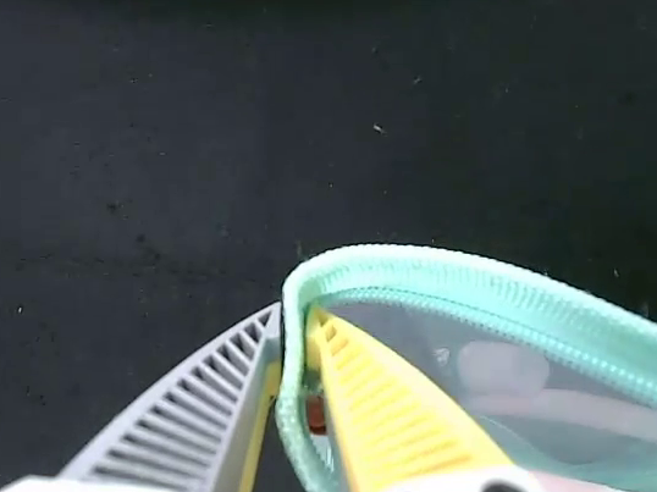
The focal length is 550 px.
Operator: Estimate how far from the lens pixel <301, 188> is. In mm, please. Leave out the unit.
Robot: 293
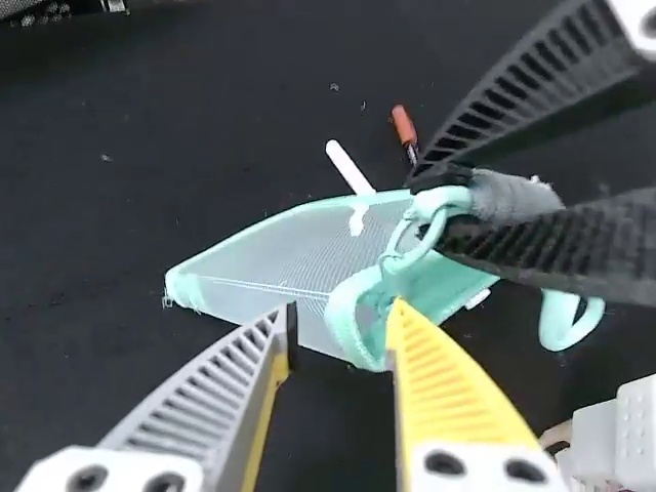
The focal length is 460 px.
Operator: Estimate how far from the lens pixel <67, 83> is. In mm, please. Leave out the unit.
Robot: 397
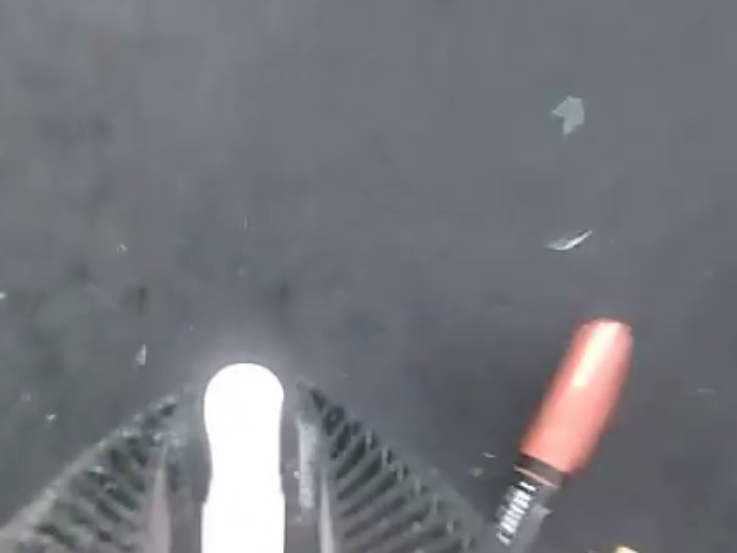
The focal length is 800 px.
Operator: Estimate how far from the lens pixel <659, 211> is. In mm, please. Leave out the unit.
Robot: 225
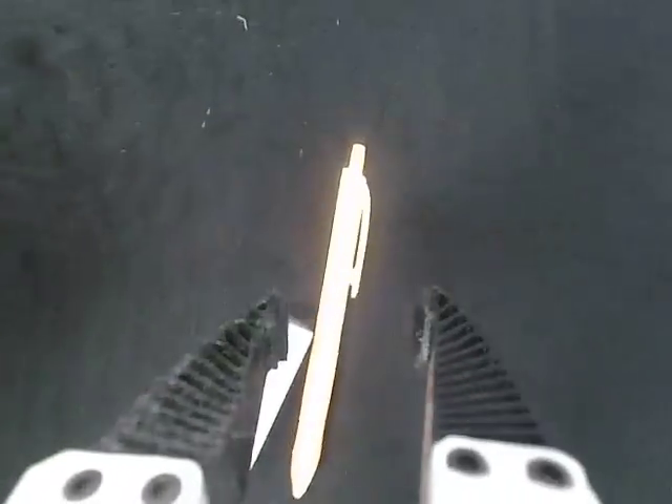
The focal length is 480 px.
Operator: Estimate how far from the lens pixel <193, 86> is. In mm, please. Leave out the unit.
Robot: 191
